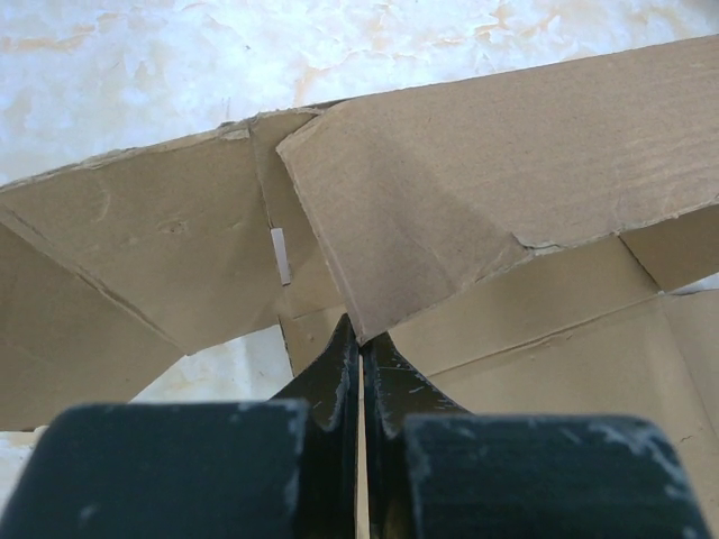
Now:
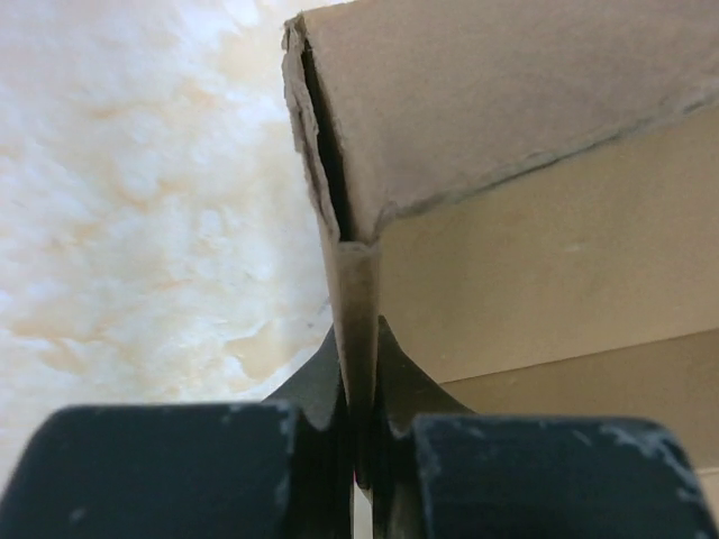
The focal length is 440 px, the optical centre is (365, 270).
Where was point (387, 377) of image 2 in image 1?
on the gripper
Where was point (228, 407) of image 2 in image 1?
on the gripper
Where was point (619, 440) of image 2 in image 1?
on the gripper
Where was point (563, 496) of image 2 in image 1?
on the gripper
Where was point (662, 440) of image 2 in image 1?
on the gripper
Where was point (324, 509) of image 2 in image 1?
on the gripper
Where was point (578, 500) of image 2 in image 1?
on the gripper
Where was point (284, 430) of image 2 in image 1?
on the gripper
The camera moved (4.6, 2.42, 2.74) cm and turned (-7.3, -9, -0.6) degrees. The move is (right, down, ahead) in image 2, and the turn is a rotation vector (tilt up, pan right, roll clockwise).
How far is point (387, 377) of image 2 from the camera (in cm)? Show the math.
Same point in image 1: it moves with the camera, so can't triangulate
Depth ≈ 9.3 cm
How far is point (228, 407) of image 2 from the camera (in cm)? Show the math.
Same point in image 1: it moves with the camera, so can't triangulate
Depth ≈ 3.5 cm
